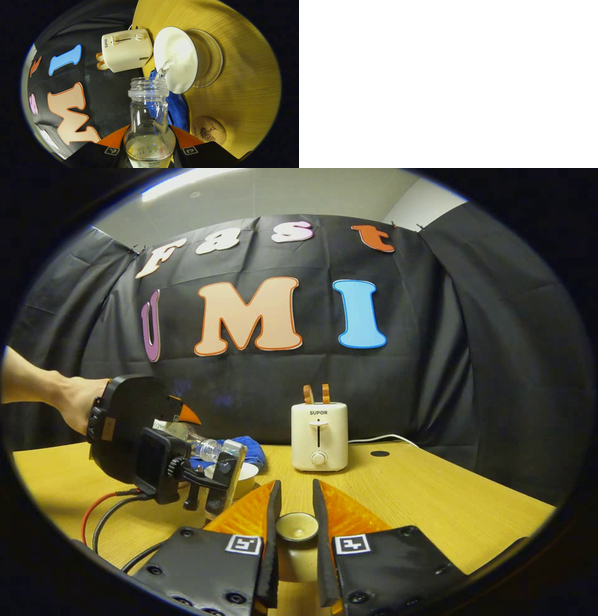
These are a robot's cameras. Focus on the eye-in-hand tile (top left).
> the round cork coaster seen at (208, 129) or the blue cloth seen at (176, 113) nearer to camera
the round cork coaster
> Check the photo: how much farther is the surface at (131, 62) than the surface at (128, 136)? Roughly is fine.
Roughly 0.25 metres farther from the camera.
> From the round cork coaster seen at (208, 129), how far is the blue cloth seen at (176, 113)? Roughly is fine.
approx 0.11 metres
> Compute the depth of the surface at (134, 80) in camera coordinates. Roughly is fine.
Roughly 0.09 metres.
> Could you estimate how far the surface at (152, 43) is from the camera? Roughly is fine.
Estimated at 0.29 metres.
